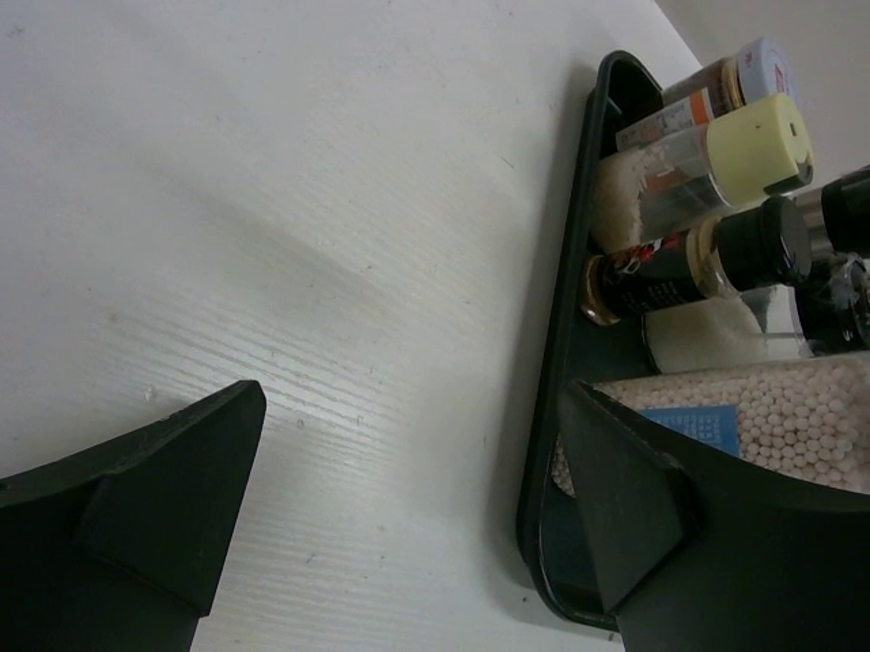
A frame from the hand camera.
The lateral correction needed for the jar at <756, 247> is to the right.
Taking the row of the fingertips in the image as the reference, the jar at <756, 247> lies above it.
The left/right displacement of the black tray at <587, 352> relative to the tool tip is 97 mm to the right.
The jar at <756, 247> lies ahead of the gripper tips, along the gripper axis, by 91 mm.
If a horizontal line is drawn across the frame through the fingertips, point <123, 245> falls above it.
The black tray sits 298 mm from the camera.
